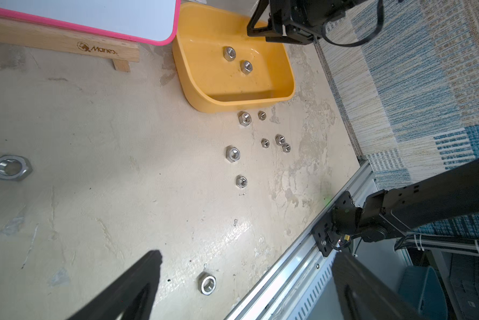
| the hex nut seen at <244, 118> left/right of gripper | Left. |
| the wooden stand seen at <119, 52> sideways correction | Left: 16.1 centimetres. |
| the wooden stand vert. offset from the gripper's centerline, wrist cam | Up: 9.5 centimetres. |
| tool-frame planar TCP move to the larger nut seen at <207, 279> | Left: 6.4 centimetres and down: 18.6 centimetres. |
